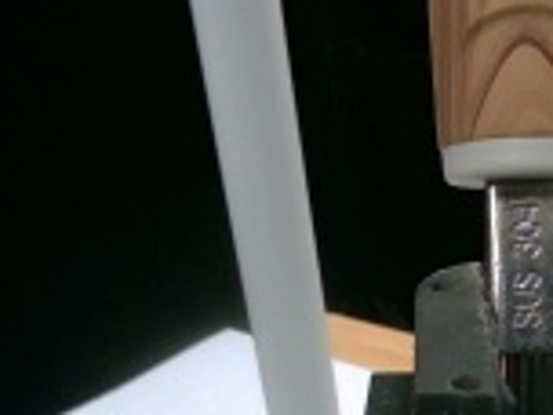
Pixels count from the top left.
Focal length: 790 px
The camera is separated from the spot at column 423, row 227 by 171 cm.
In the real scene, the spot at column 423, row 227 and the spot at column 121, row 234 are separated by 63 cm, point to point.
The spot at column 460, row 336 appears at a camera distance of 8 cm.
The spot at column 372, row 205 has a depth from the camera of 177 cm.
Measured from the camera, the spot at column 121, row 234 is 145 cm away.
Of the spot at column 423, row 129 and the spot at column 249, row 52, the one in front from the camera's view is the spot at column 249, row 52.
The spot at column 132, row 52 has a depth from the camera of 143 cm.
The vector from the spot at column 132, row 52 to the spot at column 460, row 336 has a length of 139 cm.
